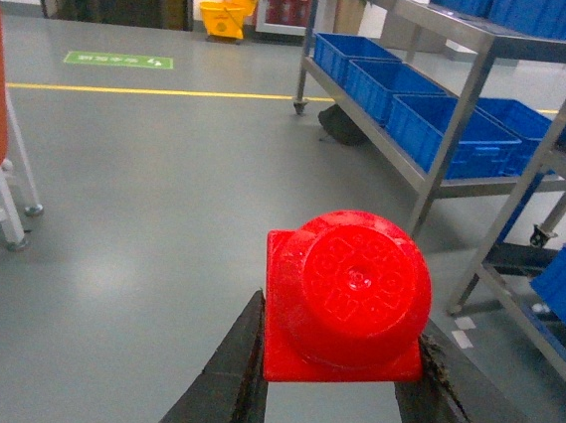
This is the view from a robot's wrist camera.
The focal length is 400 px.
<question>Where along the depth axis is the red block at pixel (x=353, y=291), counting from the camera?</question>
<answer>0.068 m</answer>
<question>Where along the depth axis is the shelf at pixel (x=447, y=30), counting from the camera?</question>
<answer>1.296 m</answer>
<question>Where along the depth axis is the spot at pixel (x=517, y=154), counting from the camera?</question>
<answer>1.485 m</answer>
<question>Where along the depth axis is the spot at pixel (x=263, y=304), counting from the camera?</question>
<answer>0.091 m</answer>
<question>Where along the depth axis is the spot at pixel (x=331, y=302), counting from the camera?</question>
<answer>0.067 m</answer>
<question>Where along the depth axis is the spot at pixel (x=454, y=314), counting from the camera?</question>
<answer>1.446 m</answer>
